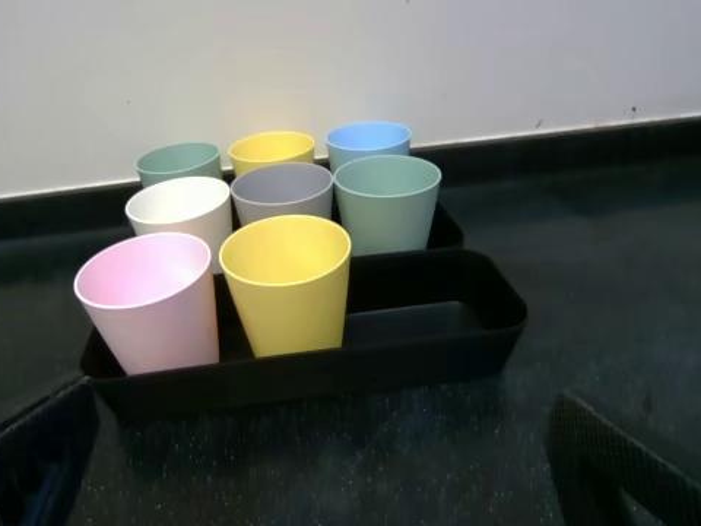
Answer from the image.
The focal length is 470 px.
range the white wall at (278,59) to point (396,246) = 8.9 inches
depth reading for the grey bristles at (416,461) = No grey bristles visible
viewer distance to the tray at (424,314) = 13.7 inches
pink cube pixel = Pink cube not found
